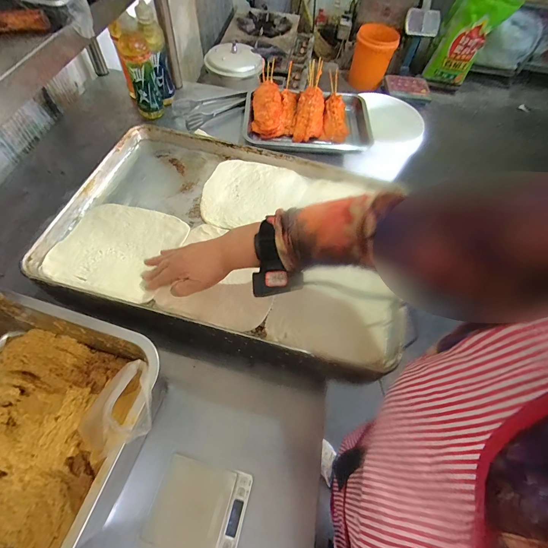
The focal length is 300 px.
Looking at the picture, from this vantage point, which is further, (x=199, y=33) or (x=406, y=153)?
(x=199, y=33)

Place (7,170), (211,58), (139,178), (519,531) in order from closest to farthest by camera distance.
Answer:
(519,531)
(139,178)
(7,170)
(211,58)

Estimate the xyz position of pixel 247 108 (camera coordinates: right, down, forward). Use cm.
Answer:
(-7.4, -46.7, 85.8)

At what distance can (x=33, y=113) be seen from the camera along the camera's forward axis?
0.785 metres

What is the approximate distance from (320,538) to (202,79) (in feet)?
7.525

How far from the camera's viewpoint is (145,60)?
744 millimetres

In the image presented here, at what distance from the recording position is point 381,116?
1.222 m

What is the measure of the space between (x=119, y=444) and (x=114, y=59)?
1.065 m

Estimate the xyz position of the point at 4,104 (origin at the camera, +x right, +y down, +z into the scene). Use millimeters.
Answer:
(-637, -400, 716)

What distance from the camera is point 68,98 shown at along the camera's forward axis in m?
0.872

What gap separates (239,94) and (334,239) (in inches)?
29.92

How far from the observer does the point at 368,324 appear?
499mm

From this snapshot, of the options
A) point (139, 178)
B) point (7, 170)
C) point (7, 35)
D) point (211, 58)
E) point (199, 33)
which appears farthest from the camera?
point (199, 33)

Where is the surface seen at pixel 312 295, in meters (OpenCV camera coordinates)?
(0.065, 0.037, 0.509)

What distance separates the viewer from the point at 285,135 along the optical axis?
85.6 centimetres

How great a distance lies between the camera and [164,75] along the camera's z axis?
830 millimetres

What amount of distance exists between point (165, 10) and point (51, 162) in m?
0.487

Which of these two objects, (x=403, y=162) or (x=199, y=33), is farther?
(x=199, y=33)

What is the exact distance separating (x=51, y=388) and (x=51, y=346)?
64 millimetres

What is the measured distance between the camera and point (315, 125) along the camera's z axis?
83.5 centimetres

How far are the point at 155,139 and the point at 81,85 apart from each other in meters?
0.523

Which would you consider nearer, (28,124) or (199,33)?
(28,124)

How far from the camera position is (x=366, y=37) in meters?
2.248
